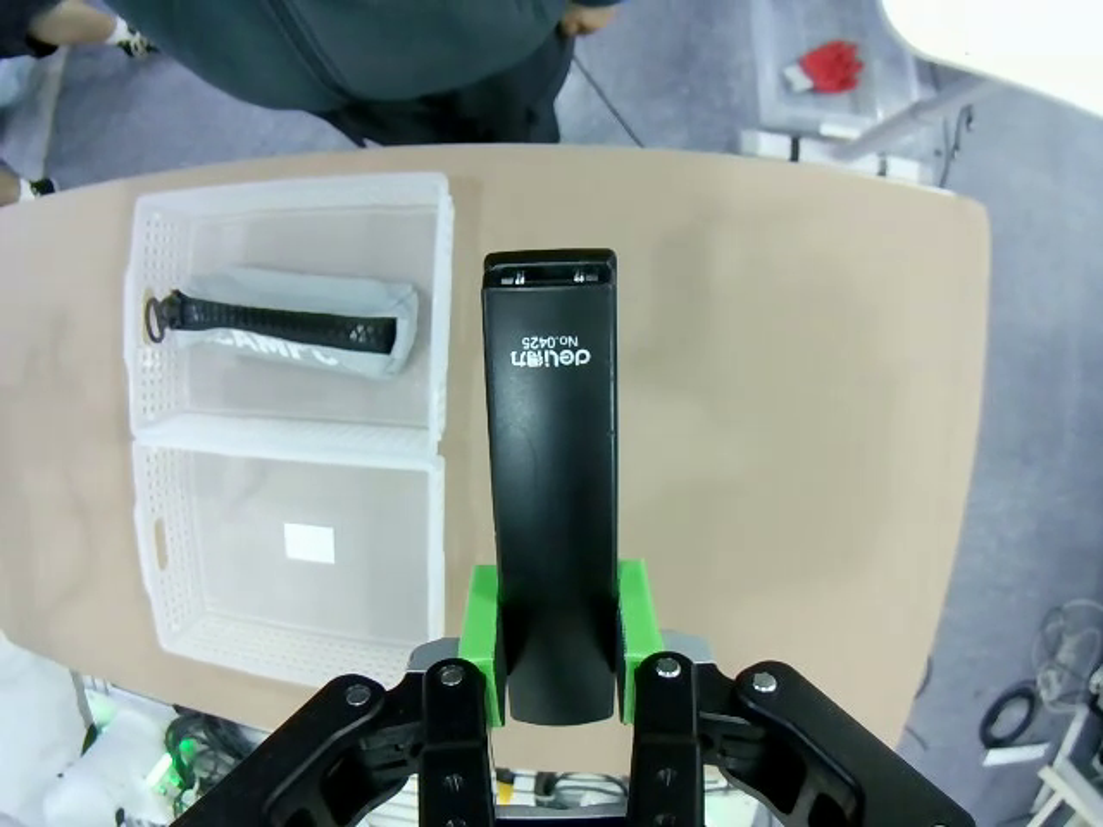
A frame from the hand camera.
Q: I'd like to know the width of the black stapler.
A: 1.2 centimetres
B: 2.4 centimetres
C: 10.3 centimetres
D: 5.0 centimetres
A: B
